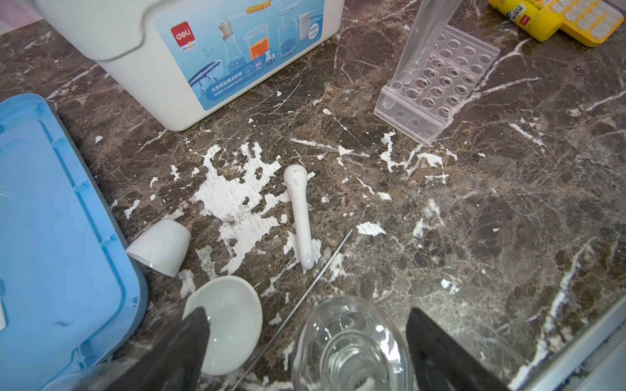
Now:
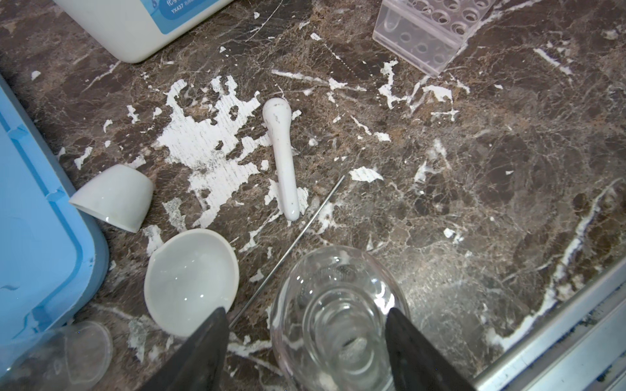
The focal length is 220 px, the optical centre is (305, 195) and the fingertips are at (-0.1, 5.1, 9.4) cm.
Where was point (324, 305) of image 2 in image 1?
[338, 349]
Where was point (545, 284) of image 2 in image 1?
[537, 335]
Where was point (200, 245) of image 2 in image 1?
[229, 291]
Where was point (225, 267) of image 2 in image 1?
[250, 311]
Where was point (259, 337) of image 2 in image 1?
[276, 378]
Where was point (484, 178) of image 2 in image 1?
[474, 234]
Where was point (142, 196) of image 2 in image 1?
[181, 245]
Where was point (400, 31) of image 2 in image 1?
[397, 109]
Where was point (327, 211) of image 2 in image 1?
[337, 261]
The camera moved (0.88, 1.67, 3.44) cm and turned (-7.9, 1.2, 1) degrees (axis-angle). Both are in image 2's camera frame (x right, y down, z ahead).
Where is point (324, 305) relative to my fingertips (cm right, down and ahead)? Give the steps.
Match in image 1: (338, 349)
Lens distortion: small
Corrected for the turn = (338, 349) rotated by (7.9, -1.2, -1) degrees = (333, 307)
Shift in x = 333 − 324 = 9 px, too small to triangulate
Estimated depth ≈ 11.1 cm
Right of the camera ≈ 1.0 cm
Down from the camera ≈ 5.2 cm
Offset = (right, down, depth) − fingertips = (1.0, 5.2, 11.1) − (-0.1, 5.1, 9.4) = (1.1, 0.1, 1.7) cm
Between the fingers? maybe
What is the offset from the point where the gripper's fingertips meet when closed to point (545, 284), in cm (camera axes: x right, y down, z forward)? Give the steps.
Match in image 1: (537, 335)
Lens distortion: small
Corrected for the turn = (537, 335) rotated by (7.9, -1.2, -1) degrees = (514, 290)
Shift in x = 514 − 545 = -31 px
Pixels from centre = 514 − 305 = 209 px
Depth = (focal length × move right − pixels from centre × move ahead) ÷ shift = (220 × 0.88 − 209 × 3.44) ÷ (-31) = (193.6 − 718.96) ÷ (-31) = -525.36 ÷ (-31) = 16.9 cm
Right of the camera ≈ 18.6 cm
Down from the camera ≈ 6.4 cm
Offset = (right, down, depth) − fingertips = (18.6, 6.4, 16.9) − (-0.1, 5.1, 9.4) = (18.7, 1.3, 7.5) cm
Between the fingers? no
